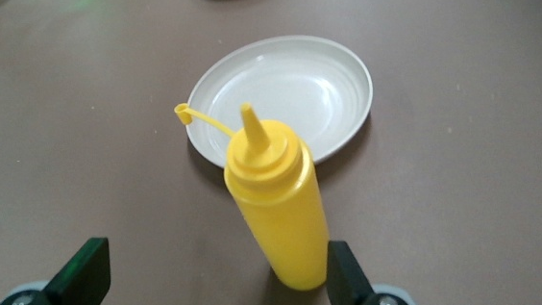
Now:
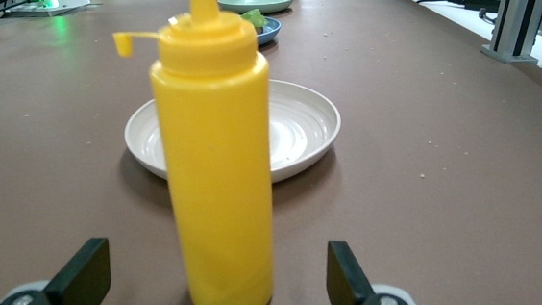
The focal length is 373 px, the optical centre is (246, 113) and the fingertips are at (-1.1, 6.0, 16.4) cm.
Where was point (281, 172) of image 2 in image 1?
[325, 157]
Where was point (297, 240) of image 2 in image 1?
[347, 212]
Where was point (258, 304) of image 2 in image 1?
[321, 282]
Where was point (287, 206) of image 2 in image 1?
[334, 178]
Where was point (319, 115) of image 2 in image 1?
[352, 75]
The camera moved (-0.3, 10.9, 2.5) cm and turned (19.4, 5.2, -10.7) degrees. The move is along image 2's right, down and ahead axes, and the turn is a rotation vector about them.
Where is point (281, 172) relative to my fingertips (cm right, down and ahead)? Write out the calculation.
In image 1: (325, 157)
Lens distortion: small
Corrected for the turn = (325, 157) rotated by (-19.4, -5.2, 10.7) degrees = (274, 306)
Shift in y = 306 − 172 = 134 px
Pixels from centre = 306 − 113 = 193 px
Depth = (focal length × move down − pixels from centre × move ahead) ÷ shift = (373 × 10.9 − 193 × 2.5) ÷ 134 = (4065.7 − 482.5) ÷ 134 = 3583.2 ÷ 134 = 26.7 cm
Right of the camera = (x − centre x) × depth ÷ focal length = (281 − 246) × 26.7 ÷ 373 = 2.5 cm
Down from the camera = (y − centre y) × depth ÷ focal length = (172 − 113) × 26.7 ÷ 373 = 4.2 cm
From the fingertips = (right, down, depth) − fingertips = (2.5, 4.2, 26.7) − (-1.1, 6.0, 16.4) = (3.6, -1.8, 10.3) cm
Between the fingers? no
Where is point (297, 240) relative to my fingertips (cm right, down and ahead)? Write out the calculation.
In image 1: (347, 212)
Lens distortion: small
Corrected for the turn = (347, 212) rotated by (-19.4, -5.2, 10.7) degrees = (290, 381)
Shift in y = 381 − 240 = 141 px
Pixels from centre = 381 − 113 = 268 px
Depth = (focal length × move down − pixels from centre × move ahead) ÷ shift = (373 × 10.9 − 268 × 2.5) ÷ 141 = (4065.7 − 670) ÷ 141 = 3395.7 ÷ 141 = 24.1 cm
Right of the camera = (x − centre x) × depth ÷ focal length = (297 − 246) × 24.1 ÷ 373 = 3.3 cm
Down from the camera = (y − centre y) × depth ÷ focal length = (240 − 113) × 24.1 ÷ 373 = 8.2 cm
From the fingertips = (right, down, depth) − fingertips = (3.3, 8.2, 24.1) − (-1.1, 6.0, 16.4) = (4.4, 2.2, 7.7) cm
Between the fingers? no
